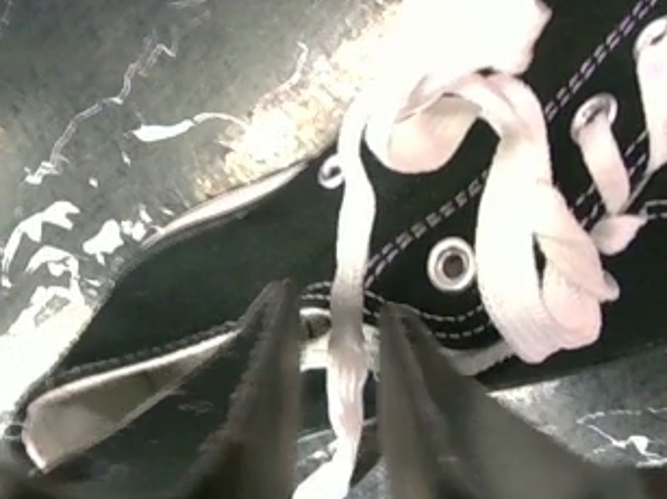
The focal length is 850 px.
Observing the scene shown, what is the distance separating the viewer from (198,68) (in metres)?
0.234

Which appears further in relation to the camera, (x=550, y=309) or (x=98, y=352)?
(x=98, y=352)

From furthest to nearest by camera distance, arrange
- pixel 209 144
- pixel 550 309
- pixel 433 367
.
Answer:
pixel 209 144
pixel 550 309
pixel 433 367

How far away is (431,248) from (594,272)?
0.029 metres

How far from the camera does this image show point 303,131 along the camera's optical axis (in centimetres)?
22.3

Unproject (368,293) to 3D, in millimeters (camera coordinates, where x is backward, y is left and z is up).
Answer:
(-152, -6, -8)

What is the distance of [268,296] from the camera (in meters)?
0.149

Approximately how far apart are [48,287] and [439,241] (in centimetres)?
16.2

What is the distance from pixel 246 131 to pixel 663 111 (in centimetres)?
12.4

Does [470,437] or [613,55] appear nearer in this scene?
[470,437]

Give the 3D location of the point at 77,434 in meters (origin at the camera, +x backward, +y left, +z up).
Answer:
(-0.178, 0.053, -0.038)

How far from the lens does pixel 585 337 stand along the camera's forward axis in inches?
5.18

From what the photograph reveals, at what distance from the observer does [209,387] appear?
0.103 meters

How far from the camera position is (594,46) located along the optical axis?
0.152 meters

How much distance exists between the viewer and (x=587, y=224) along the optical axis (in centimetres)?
13.6

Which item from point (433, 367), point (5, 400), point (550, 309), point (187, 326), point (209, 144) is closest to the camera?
point (433, 367)

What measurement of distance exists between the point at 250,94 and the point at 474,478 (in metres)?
0.169

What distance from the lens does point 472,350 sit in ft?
0.467

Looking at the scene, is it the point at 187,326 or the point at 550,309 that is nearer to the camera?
the point at 550,309

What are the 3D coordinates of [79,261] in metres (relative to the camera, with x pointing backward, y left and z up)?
(-0.261, 0.078, -0.004)

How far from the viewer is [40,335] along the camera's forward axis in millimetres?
272

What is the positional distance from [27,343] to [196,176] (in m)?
0.086
